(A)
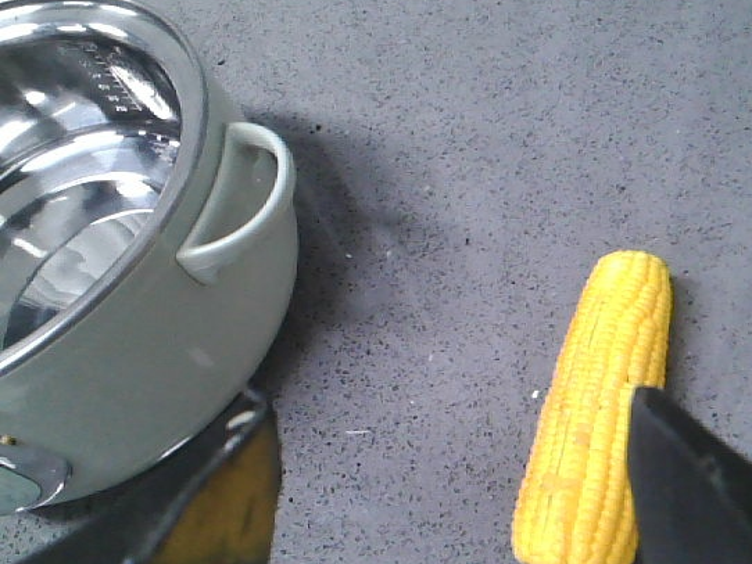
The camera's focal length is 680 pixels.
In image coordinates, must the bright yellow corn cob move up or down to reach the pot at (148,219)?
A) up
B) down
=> A) up
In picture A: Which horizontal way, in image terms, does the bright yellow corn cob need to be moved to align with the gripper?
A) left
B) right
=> A) left
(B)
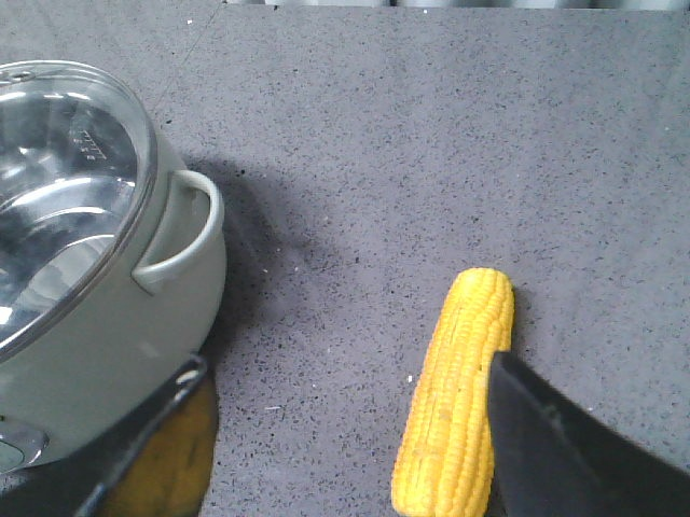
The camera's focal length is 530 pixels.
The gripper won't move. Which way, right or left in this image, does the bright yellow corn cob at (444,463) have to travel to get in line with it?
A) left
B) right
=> A) left
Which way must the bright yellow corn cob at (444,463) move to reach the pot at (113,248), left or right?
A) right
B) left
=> B) left
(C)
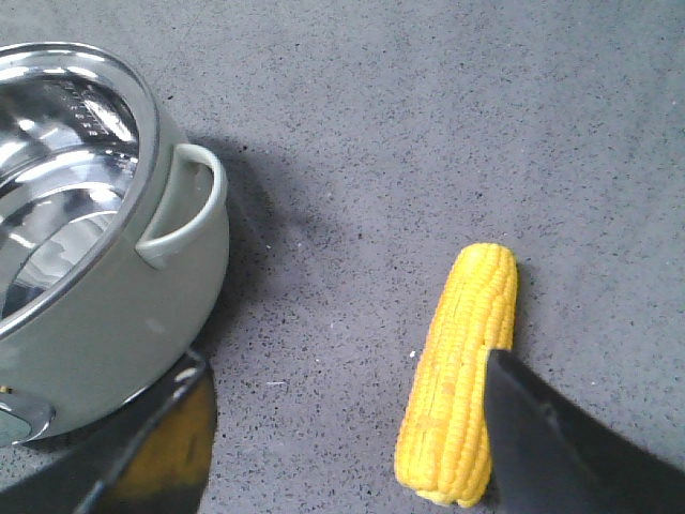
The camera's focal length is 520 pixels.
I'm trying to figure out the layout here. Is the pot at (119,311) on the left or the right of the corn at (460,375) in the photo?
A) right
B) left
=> B) left
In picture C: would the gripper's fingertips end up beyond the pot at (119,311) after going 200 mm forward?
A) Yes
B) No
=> A) Yes
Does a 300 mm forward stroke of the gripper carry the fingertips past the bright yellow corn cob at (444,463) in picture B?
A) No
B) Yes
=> B) Yes
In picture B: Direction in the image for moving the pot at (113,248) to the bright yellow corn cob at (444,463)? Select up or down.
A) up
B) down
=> B) down
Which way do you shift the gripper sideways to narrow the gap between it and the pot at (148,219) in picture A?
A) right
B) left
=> B) left
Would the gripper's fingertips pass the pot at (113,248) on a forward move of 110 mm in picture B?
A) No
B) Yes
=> A) No
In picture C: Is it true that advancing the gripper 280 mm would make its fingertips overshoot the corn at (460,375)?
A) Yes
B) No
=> A) Yes
